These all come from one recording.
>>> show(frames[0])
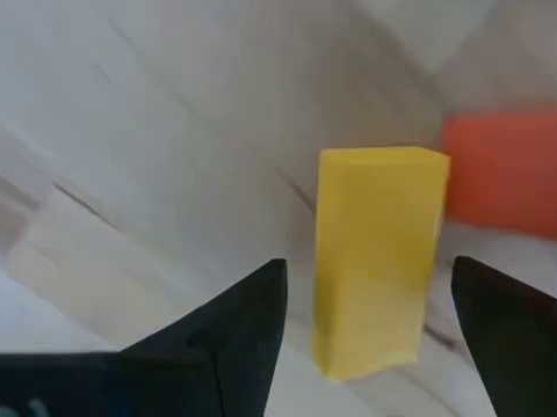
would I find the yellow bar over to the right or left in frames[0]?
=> right
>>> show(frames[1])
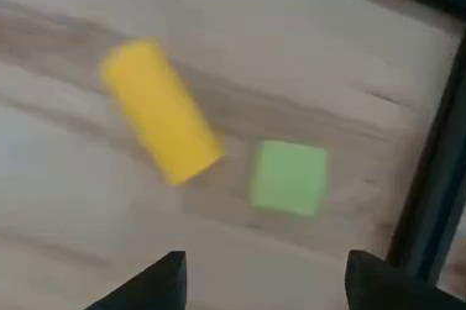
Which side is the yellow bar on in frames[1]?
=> left
